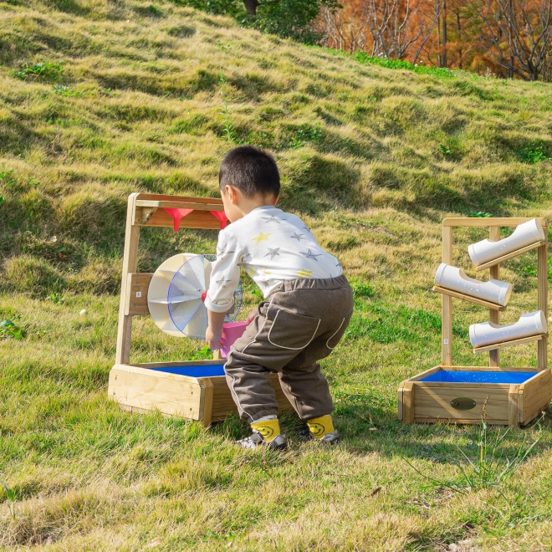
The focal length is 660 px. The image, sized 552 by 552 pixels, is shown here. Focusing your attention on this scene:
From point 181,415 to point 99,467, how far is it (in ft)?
2.35

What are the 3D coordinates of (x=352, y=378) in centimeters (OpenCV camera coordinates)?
(59, 80, 516)

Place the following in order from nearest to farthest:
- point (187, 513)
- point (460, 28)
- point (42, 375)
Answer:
point (187, 513) → point (42, 375) → point (460, 28)

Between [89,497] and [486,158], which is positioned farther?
[486,158]

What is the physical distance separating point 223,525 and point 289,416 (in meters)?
1.56

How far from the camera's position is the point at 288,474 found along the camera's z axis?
2.99 meters

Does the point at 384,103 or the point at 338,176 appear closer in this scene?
the point at 338,176

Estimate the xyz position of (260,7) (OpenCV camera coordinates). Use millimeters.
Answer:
(-592, -10258, 25422)

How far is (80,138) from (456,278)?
641cm

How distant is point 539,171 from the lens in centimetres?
1263

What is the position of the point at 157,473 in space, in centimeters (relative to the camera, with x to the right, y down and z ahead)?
(-52, 88, 294)

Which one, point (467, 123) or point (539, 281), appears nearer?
point (539, 281)

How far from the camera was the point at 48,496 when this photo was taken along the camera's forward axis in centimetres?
267

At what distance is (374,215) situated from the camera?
32.3 ft

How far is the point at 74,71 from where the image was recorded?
37.6 ft

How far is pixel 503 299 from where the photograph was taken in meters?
4.28

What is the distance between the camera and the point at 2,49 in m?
11.5

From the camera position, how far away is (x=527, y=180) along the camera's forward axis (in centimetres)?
1225

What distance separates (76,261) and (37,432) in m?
3.82

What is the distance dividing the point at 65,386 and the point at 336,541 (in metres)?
2.45

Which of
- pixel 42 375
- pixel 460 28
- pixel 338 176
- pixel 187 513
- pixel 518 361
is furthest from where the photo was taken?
pixel 460 28

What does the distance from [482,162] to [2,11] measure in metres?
9.84

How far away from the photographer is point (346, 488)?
2.82 meters
